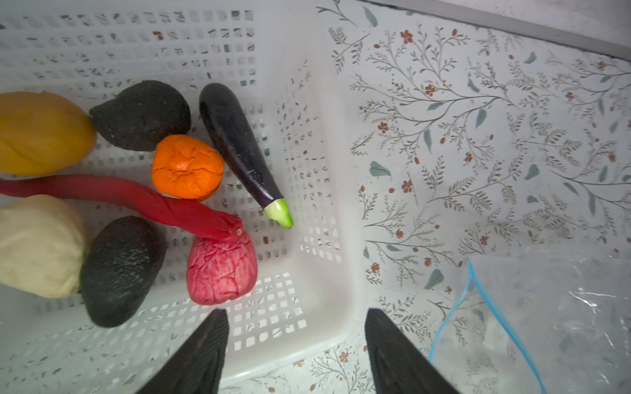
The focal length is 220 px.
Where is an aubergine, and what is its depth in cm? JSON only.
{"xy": [226, 123], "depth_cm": 21.5}
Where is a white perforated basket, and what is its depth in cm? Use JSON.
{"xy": [77, 50], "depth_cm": 16.9}
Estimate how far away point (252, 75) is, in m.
0.234
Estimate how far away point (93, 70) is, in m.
0.189
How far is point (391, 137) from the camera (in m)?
0.296
